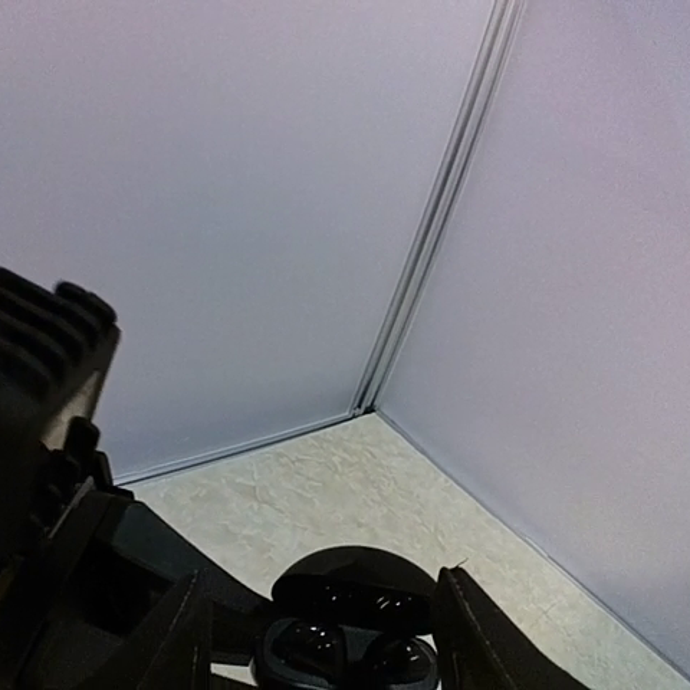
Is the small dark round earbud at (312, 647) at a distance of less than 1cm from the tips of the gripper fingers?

nope

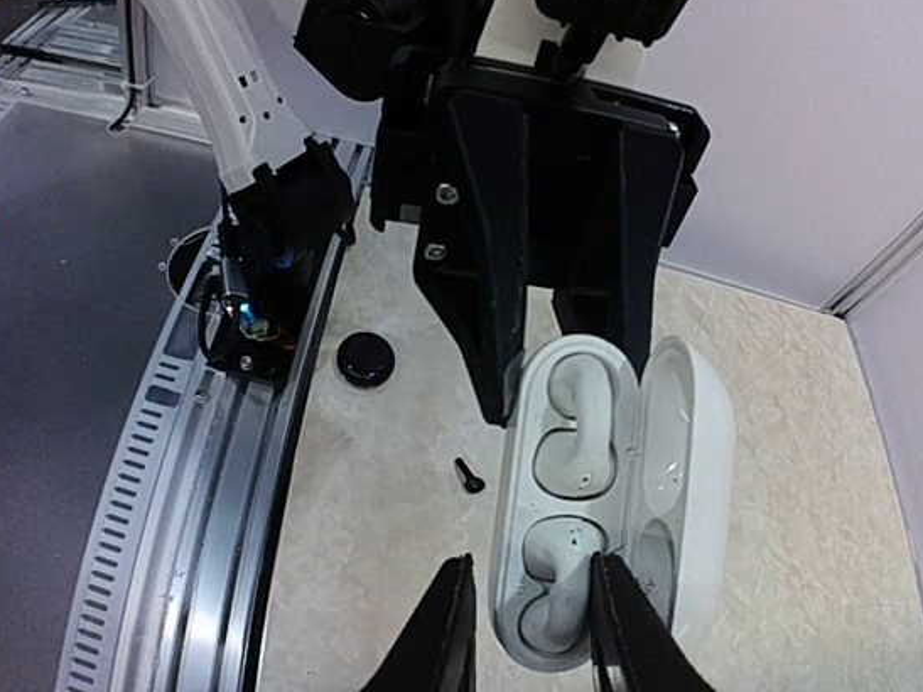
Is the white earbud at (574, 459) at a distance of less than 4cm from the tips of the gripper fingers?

yep

